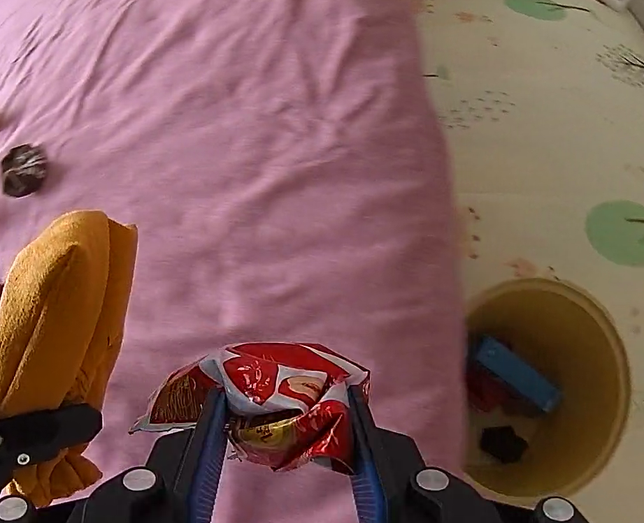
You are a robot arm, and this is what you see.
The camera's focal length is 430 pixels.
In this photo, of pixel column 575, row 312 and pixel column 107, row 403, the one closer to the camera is pixel column 107, row 403.
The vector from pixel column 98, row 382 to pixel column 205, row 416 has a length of 0.083 metres.
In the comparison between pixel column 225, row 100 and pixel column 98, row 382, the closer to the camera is pixel column 98, row 382.
